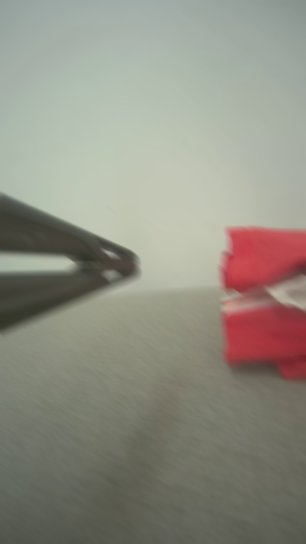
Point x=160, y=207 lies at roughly 0.524m from the camera.
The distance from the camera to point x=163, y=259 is 0.543m.
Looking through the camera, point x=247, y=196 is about 0.454m away.
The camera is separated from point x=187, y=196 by 0.499m.
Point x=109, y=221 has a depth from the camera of 0.576m.
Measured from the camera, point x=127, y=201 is 0.550m away.
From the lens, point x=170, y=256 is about 0.535m away.
